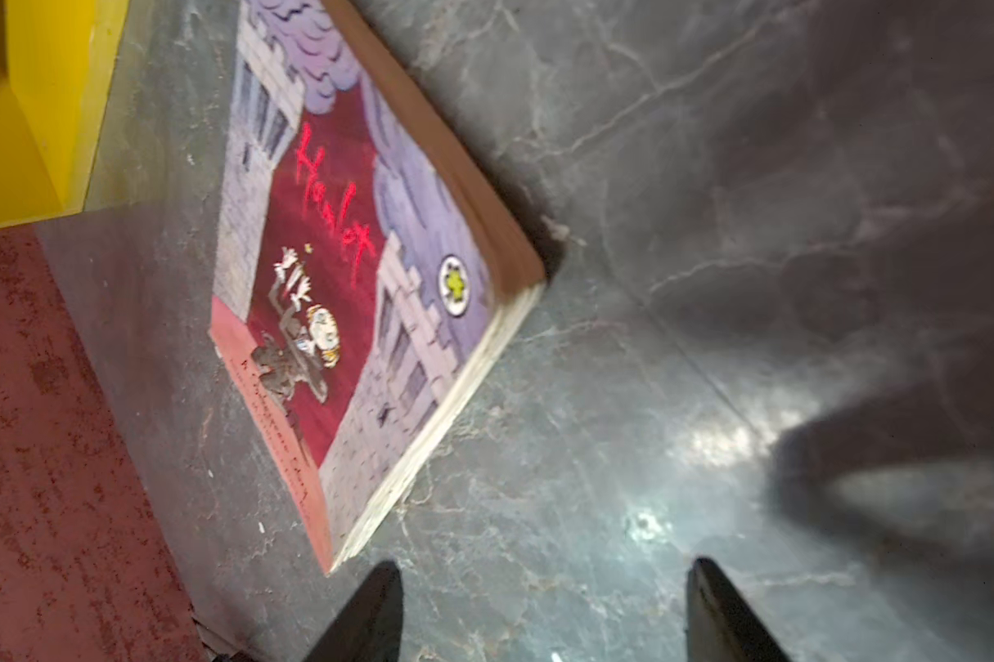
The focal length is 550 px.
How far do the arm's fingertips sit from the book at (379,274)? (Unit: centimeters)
About 8.4 centimeters

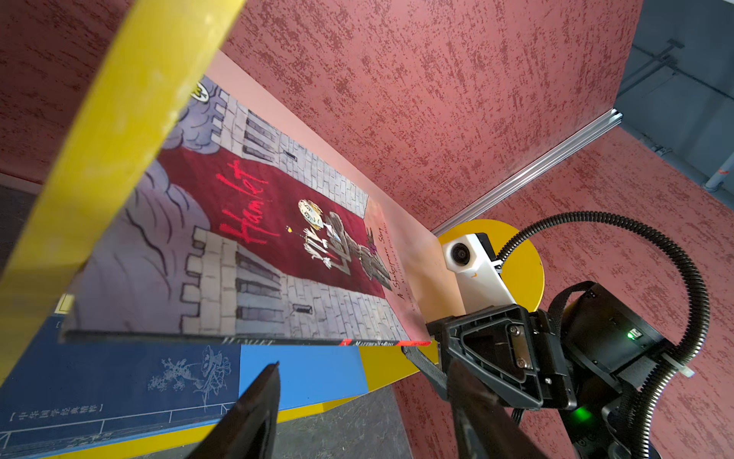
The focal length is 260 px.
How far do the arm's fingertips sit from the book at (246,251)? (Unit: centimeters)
About 6.6 centimeters

